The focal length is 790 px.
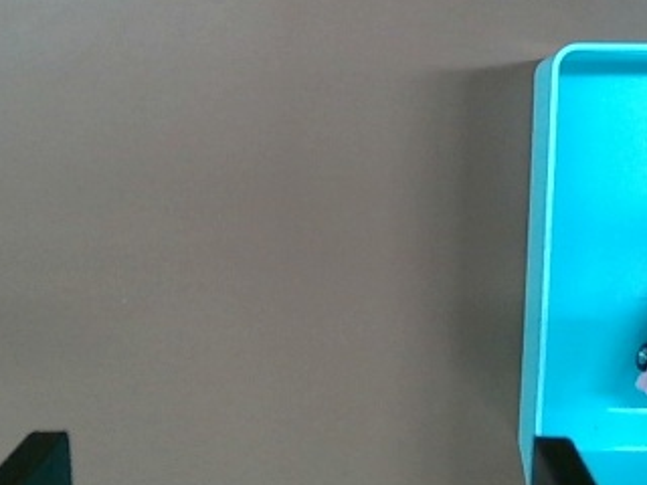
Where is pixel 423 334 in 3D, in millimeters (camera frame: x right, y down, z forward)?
(73, 65, 570)

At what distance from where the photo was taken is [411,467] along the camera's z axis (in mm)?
594

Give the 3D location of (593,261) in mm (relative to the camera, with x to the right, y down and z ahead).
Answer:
(191, 13, 548)

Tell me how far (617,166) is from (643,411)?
0.182m

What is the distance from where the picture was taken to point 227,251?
22.35 inches

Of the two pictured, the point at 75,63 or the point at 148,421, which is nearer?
the point at 75,63

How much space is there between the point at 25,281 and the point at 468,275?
321 mm

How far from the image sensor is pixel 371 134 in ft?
1.776

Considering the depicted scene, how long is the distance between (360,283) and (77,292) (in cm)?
20.6

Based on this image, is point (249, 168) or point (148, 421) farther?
point (148, 421)

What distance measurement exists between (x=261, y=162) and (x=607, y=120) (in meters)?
0.242

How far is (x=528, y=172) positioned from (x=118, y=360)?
32.7 centimetres

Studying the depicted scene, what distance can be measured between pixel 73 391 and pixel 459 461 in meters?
0.291

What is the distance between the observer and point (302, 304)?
0.572 metres

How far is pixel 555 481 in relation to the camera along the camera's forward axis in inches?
5.21

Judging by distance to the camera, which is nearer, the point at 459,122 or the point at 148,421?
the point at 459,122

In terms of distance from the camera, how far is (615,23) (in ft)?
1.683

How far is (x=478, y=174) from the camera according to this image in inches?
21.35

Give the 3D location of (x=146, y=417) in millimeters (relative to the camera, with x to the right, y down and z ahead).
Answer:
(-131, 128, 601)

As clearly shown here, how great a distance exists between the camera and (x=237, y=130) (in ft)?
1.797

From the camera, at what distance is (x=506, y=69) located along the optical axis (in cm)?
52.5
